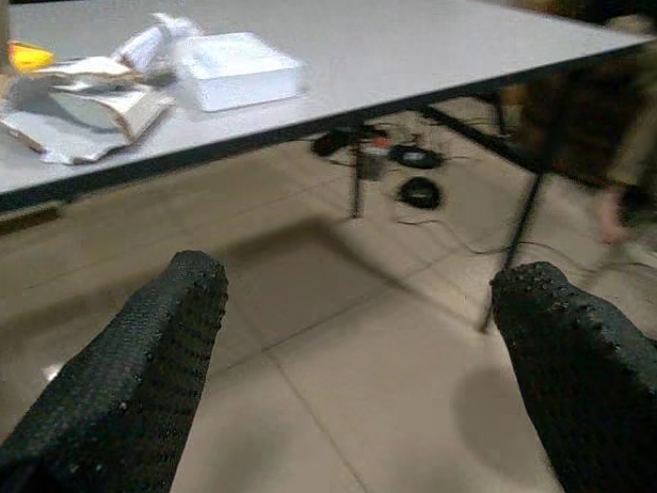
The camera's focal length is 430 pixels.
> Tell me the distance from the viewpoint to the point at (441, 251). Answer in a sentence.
The z-distance from the camera to the point at (441, 251) is 116.1 cm.
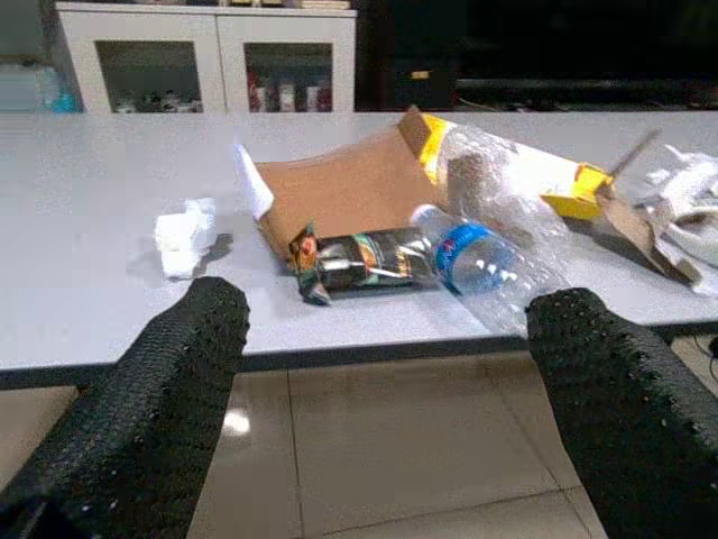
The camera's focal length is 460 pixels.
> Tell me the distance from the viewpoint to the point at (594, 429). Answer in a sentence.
The z-distance from the camera to the point at (594, 429) is 7.7 cm.
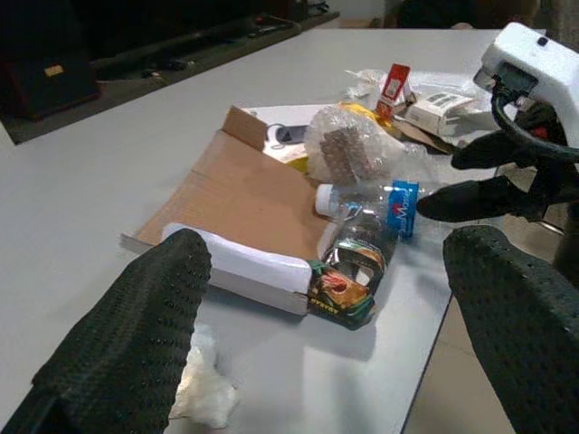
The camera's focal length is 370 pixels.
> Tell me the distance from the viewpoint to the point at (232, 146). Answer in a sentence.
The z-distance from the camera to the point at (232, 146) is 35.4 cm.
